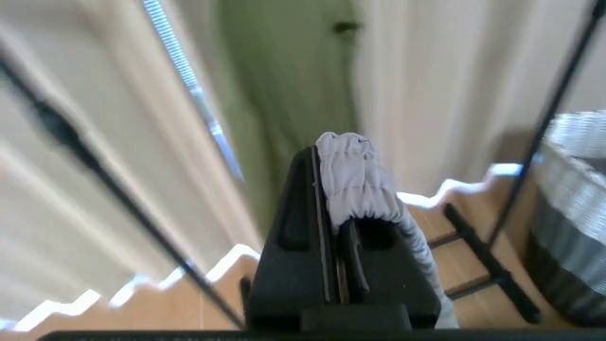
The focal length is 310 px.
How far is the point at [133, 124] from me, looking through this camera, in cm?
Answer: 64.7 cm, roughly.
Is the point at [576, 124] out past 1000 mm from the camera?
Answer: no
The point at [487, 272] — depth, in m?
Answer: Roughly 0.914 m from the viewpoint.
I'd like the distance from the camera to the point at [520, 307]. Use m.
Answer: 0.825 m, roughly.
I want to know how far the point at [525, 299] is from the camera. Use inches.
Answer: 32.5 in from the camera.
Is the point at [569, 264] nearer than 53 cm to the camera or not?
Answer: no
